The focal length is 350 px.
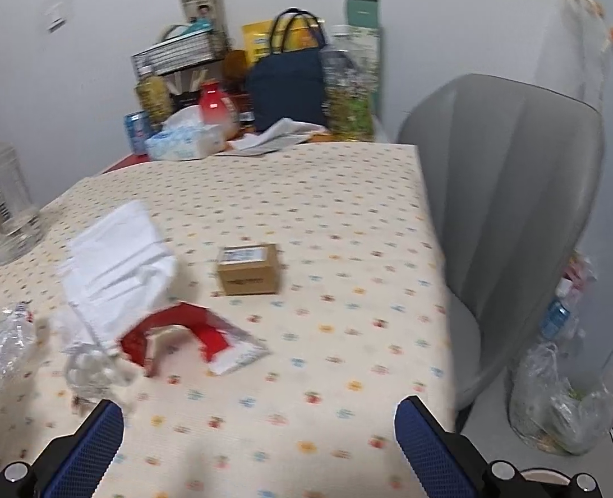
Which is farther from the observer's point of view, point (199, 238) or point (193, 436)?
point (199, 238)

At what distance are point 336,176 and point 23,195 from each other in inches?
18.64

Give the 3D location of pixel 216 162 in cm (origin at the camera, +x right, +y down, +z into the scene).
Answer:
(-15.7, -16.0, 59.8)

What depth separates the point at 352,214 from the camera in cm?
37.8

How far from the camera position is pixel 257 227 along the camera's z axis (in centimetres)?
36.7

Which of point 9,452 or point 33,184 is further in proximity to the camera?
point 33,184

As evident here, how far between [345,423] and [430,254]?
192 millimetres

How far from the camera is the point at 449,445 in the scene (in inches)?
2.99

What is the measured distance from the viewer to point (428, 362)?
0.202 m

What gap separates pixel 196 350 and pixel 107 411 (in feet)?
0.457

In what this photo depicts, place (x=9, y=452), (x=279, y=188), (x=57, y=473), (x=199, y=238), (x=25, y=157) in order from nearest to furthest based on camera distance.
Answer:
(x=57, y=473) < (x=9, y=452) < (x=199, y=238) < (x=279, y=188) < (x=25, y=157)

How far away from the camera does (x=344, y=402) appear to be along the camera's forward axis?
0.181m

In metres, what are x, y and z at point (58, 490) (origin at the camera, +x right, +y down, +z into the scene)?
(-0.055, 0.054, 0.048)

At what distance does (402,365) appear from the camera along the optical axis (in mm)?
200

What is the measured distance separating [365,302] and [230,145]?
55.9cm

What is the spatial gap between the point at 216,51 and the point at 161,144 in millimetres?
426

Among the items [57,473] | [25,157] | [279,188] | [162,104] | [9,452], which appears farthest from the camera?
[25,157]

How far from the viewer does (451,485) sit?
6.6cm

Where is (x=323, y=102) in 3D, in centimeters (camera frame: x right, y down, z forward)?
(4.3, -30.4, 67.1)

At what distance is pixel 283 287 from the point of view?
27.5cm

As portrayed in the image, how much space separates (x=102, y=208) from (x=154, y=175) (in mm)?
132

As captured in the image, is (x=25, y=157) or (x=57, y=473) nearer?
(x=57, y=473)

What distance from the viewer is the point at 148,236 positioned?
0.241 meters
